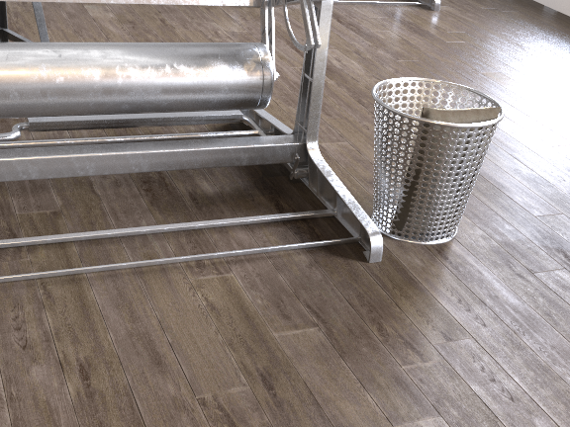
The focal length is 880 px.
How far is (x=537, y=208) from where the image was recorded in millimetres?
2631

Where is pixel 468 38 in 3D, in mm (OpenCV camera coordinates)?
(930, -891, 4376)

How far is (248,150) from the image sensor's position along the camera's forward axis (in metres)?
2.47

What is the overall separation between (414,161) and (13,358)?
1.05 meters

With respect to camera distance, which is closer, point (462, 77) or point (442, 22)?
point (462, 77)

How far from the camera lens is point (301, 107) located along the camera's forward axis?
2551 mm

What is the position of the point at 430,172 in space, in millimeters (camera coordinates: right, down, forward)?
(372, -105, 2212)

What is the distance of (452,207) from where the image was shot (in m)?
2.33

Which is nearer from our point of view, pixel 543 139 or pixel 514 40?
pixel 543 139

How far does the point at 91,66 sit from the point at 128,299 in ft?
2.33

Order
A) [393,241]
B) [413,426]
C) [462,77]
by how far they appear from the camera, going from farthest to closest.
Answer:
[462,77] → [393,241] → [413,426]

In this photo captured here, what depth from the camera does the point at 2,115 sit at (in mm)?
2324

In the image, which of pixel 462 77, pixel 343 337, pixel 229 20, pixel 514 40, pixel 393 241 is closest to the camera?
pixel 343 337

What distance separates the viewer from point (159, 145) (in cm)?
240

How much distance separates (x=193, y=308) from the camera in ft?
6.43

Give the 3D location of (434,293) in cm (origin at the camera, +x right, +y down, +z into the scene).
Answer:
(37, 19, 212)

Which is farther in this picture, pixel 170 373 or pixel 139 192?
pixel 139 192

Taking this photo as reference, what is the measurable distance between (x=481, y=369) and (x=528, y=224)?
0.78m

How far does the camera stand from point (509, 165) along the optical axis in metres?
2.92

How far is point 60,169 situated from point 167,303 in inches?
21.5

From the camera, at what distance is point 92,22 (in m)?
3.86

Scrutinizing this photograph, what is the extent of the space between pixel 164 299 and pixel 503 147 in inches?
61.3

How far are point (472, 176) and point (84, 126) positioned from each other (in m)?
1.18
